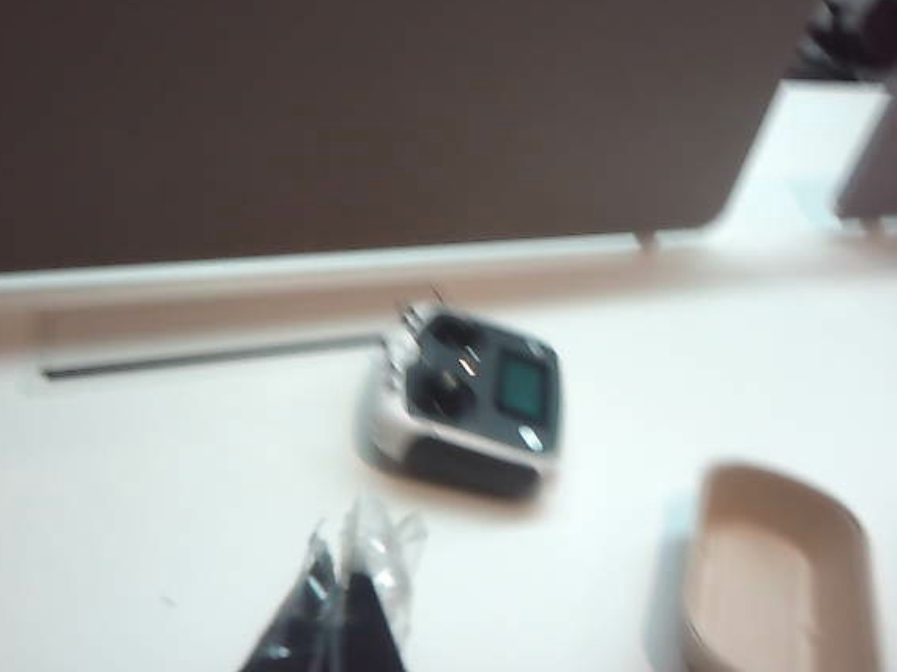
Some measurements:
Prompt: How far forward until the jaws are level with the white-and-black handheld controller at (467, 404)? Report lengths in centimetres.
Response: 36.4

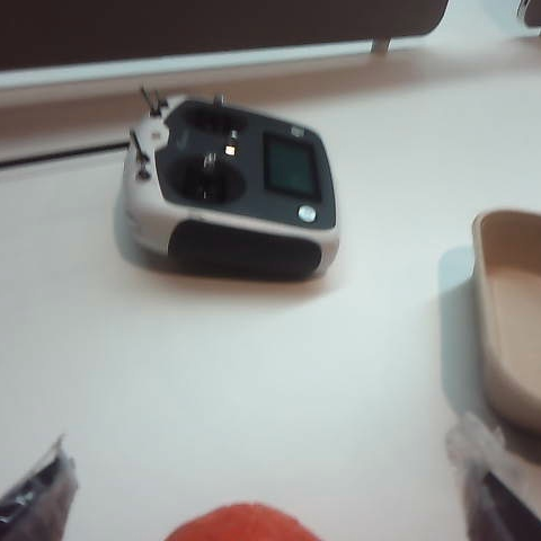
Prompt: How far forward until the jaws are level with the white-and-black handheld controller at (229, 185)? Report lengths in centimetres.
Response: 26.9

